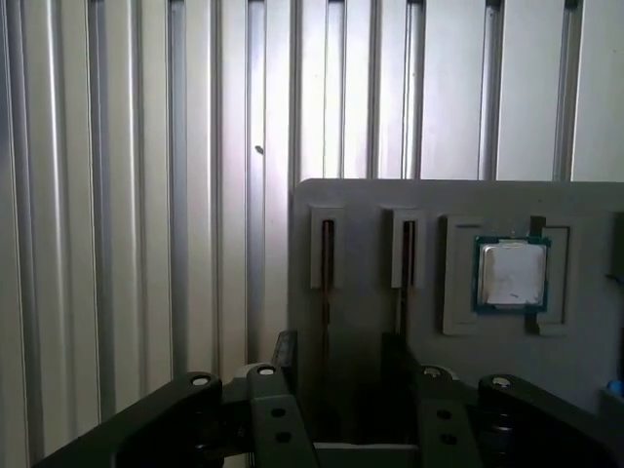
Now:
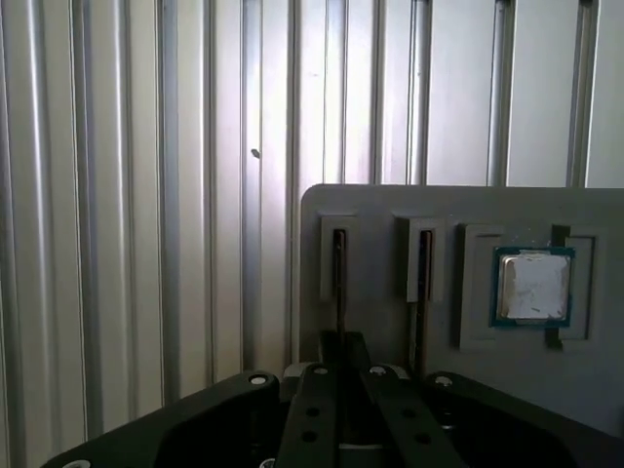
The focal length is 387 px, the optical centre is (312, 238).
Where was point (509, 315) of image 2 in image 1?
[489, 301]
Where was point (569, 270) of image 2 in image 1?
[546, 258]
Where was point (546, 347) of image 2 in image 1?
[525, 331]
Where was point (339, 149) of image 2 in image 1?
[338, 146]
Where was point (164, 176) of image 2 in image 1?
[174, 171]
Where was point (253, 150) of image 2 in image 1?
[256, 147]
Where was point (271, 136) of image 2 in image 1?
[274, 133]
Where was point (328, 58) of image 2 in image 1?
[327, 60]
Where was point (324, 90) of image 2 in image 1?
[323, 90]
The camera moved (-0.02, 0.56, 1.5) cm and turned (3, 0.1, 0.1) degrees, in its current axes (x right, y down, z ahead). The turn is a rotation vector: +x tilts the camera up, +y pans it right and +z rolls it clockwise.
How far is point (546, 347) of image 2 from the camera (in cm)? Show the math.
Same point in image 1: (525, 331)
Lens distortion: small
With the camera's turn undone = (525, 331) rotated by (-3, -0.1, -0.1) degrees = (527, 352)
Parallax in x = 527 - 546 = -19 px
Pixels from centre = 527 - 312 = 215 px
Depth = (focal length · move right - pixels from centre · move ahead) / parallax = (387 · (-0.02) - 215 · 1.5) / (-19) = (-7.74 - 322.5) / (-19) = -330.24 / (-19) = 17.4 cm
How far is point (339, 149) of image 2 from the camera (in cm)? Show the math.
Same point in image 1: (338, 146)
Lens distortion: small
With the camera's turn undone = (338, 146) rotated by (-3, -0.1, -0.1) degrees = (337, 167)
Parallax in y = 167 - 149 = 18 px
Pixels from centre = 167 - 238 = -71 px
Depth = (focal length · move down - pixels from centre · move ahead) / parallax = (387 · 0.56 - (-71) · 1.5) / 18 = (216.72 - (-106.5)) / 18 = 323.22 / 18 = 18.0 cm
